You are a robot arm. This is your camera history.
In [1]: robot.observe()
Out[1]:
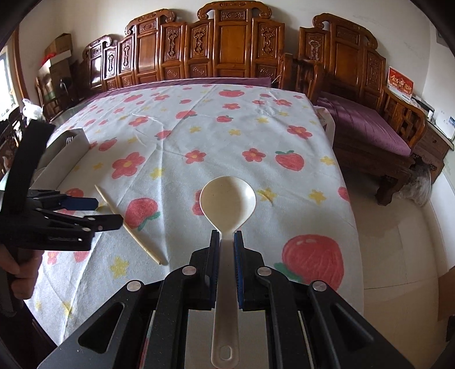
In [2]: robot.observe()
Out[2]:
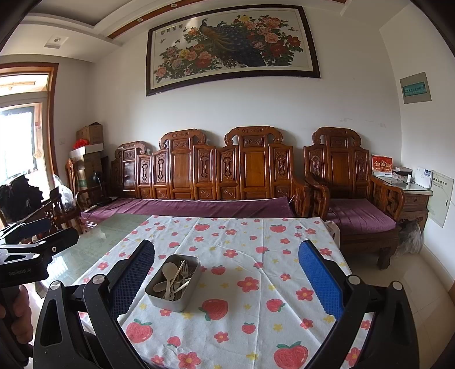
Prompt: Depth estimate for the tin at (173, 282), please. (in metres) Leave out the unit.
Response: 0.483

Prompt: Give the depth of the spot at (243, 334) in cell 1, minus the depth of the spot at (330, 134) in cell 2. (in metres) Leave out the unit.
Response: -1.279

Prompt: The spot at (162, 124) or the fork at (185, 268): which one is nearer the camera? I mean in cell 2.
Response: fork at (185, 268)

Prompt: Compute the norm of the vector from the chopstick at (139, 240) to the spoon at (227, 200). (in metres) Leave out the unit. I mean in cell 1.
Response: 0.115

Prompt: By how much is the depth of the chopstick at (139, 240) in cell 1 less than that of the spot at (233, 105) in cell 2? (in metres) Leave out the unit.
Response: 1.381

